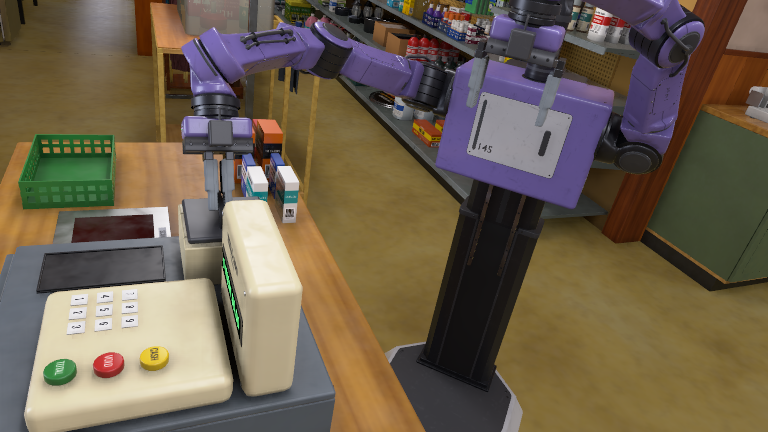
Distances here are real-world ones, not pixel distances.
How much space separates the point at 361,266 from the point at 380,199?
29.90 inches

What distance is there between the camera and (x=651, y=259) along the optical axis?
321.3 centimetres

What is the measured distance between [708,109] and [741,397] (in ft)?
5.02

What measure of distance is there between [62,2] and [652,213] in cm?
695.6

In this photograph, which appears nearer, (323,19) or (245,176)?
(245,176)

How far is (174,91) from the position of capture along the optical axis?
444.1 cm

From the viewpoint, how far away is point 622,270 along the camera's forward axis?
9.985 feet

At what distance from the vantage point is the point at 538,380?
2163mm

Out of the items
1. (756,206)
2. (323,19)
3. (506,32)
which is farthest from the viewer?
(323,19)

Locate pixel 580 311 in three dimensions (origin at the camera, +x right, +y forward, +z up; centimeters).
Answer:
(95.9, 262.8, -46.6)

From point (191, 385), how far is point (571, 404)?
1.84 meters

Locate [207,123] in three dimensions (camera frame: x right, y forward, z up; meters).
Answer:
(-0.251, 0.766, 0.131)

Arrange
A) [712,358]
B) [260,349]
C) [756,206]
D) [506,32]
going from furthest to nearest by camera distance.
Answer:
[756,206] → [712,358] → [506,32] → [260,349]

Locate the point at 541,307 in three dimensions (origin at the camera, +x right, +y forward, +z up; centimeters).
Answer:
(76.2, 260.5, -44.2)

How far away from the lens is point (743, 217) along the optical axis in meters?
2.80

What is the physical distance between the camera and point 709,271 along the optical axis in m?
2.99

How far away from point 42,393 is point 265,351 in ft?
0.72

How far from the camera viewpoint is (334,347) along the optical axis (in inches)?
33.90

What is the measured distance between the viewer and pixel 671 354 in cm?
244.8

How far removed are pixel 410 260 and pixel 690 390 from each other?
1.36 metres

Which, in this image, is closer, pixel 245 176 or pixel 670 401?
pixel 245 176

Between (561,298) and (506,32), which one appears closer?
(506,32)

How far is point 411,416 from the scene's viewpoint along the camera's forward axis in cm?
76.5
